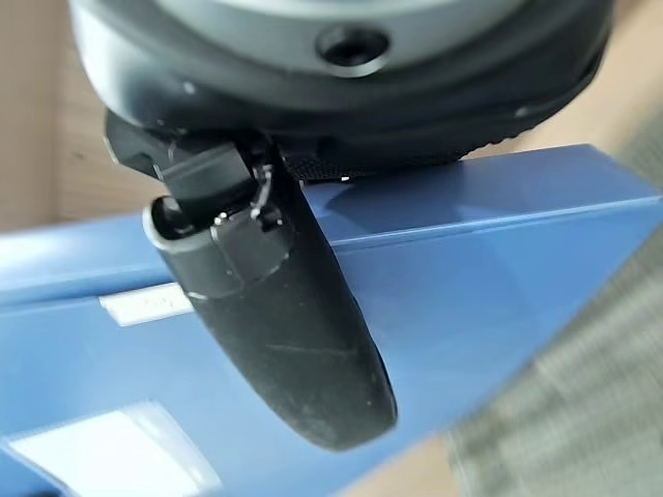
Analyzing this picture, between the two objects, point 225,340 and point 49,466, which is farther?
point 49,466

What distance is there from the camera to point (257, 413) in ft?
0.412

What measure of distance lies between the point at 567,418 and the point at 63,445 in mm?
743

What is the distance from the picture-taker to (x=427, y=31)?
1.62 inches

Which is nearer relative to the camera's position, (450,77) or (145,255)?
(450,77)

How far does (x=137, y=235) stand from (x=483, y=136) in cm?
8.3

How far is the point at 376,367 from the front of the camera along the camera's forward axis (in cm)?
7.5

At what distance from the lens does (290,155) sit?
0.066 m

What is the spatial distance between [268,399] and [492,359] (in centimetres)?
9.6

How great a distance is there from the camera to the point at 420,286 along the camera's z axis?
0.306 feet

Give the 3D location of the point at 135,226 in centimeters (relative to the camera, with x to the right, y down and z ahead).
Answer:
(-5.1, -0.8, 8.1)

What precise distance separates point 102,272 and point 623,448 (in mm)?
754

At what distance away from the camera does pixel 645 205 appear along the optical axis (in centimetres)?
8.5

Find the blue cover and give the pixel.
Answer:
(414, 311)

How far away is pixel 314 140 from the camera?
0.197ft

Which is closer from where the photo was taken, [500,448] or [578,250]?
[578,250]

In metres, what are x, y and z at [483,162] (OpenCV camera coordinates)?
(0.047, -0.030, 0.097)

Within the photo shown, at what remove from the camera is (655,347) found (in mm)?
480
